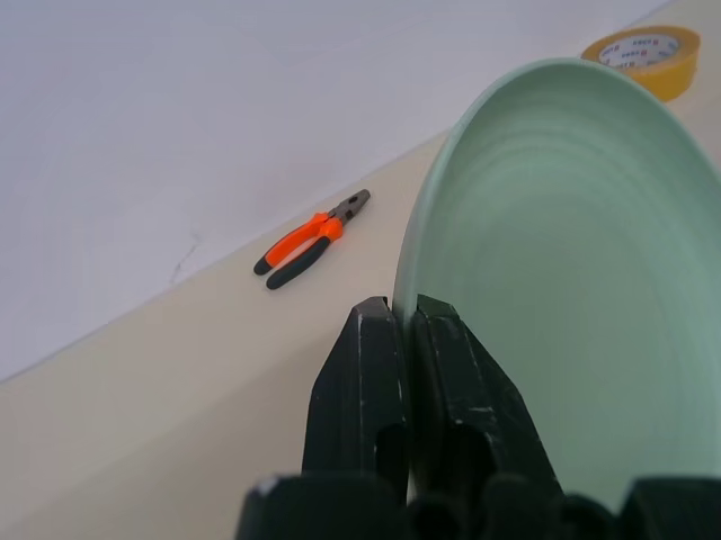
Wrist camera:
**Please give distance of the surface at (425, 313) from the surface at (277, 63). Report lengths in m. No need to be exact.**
0.43

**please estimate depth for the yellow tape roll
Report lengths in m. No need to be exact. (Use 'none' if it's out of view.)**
0.43

